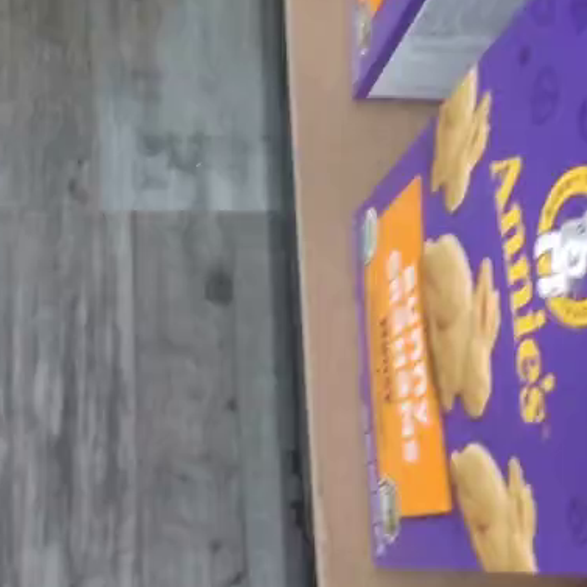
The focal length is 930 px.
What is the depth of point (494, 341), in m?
0.24
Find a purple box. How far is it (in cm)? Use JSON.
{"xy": [503, 262], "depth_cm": 23.9}
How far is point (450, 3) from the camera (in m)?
0.33
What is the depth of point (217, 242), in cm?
45.2
